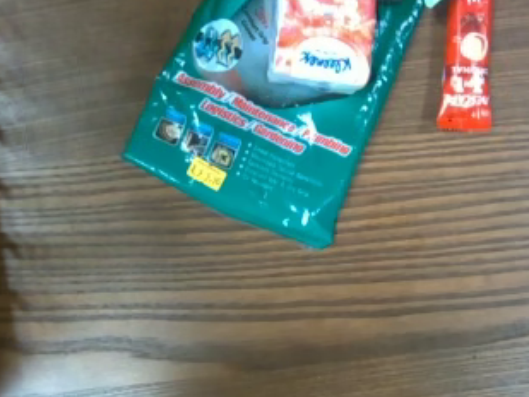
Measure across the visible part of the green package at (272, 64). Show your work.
Physical size ≈ 12.4 cm
Opposite edges: (186, 31), (381, 107)
Apparent size = sqrt((381 - 186)^2 + (107 - 31)^2) = 209 px
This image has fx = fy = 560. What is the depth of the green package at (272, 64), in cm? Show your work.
Depth = focal length * physical size / apparent size = 560 * 12.4 / 209 = 33.2 cm
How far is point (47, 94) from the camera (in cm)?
35.2
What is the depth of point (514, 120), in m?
0.35
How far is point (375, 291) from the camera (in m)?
0.37
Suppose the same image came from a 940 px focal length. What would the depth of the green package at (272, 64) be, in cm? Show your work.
Depth = focal length * physical size / apparent size = 940 * 12.4 / 209 = 55.8 cm
